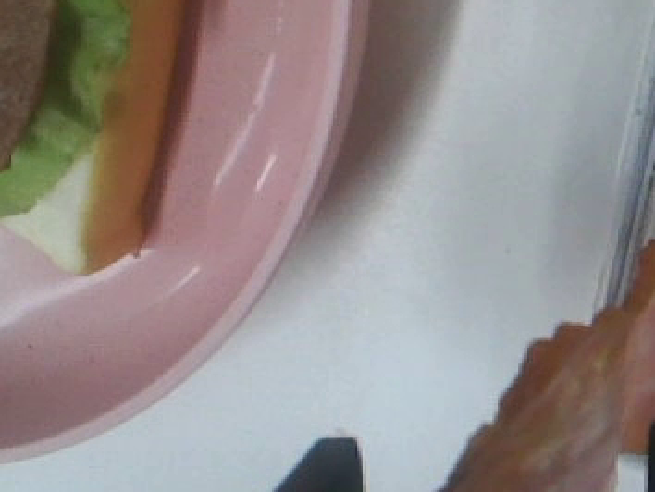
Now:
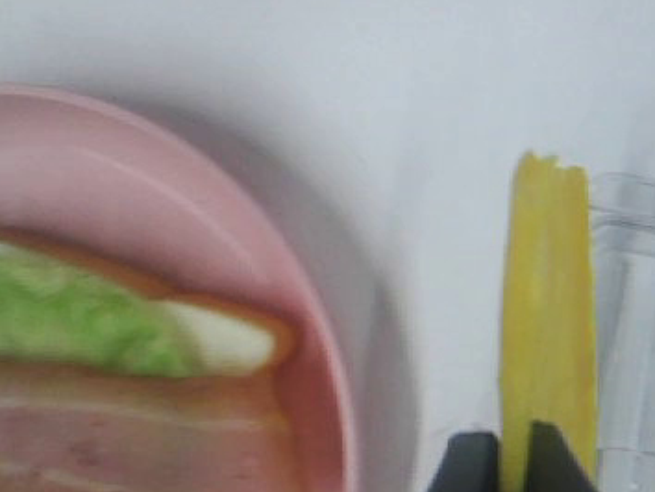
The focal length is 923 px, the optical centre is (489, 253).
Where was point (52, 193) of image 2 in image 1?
out of view
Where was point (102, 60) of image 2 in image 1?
out of view
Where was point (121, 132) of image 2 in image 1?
out of view
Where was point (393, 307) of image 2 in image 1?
out of view
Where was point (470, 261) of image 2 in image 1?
out of view
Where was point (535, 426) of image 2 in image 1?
on the gripper
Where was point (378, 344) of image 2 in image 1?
out of view
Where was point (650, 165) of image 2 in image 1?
out of view
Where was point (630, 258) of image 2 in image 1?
out of view
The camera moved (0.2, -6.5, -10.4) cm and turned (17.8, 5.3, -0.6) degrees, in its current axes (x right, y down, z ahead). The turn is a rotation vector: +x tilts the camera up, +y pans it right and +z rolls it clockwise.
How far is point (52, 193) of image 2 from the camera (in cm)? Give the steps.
Match in image 1: out of view, so can't triangulate
Depth by eye ≈ 27.9 cm
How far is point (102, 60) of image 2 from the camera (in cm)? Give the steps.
Match in image 1: out of view, so can't triangulate
Depth by eye ≈ 28.7 cm
